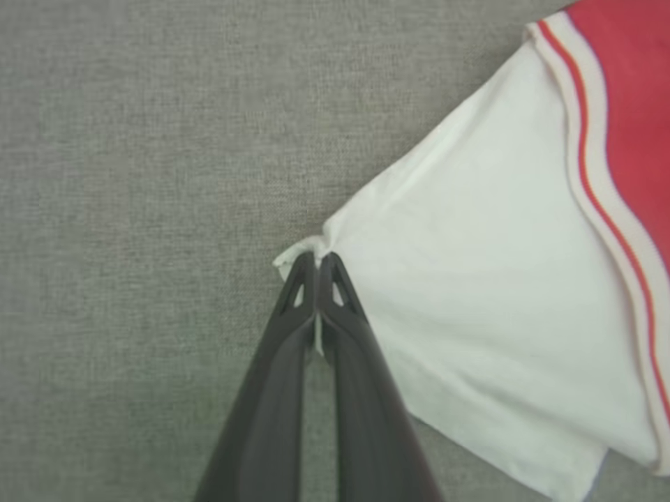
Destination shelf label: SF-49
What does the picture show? A dark two-fingered gripper is at the edge of a white and red piece of fabric lying on a grey woven surface.
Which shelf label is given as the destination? SF-49
Estimate the distance from the camera to point <450, 86>. No need to be exact. approximately 5 in
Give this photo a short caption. Gripper at the edge of folded fabric
From this vantage point, how far off is the point near <475, 300>? No need to be exact. approximately 5 in
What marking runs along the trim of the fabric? a thin stripe
How far would I have to move to get from the point near <475, 300> to point <450, 86> in a straight line? No need to be exact. approximately 3 in
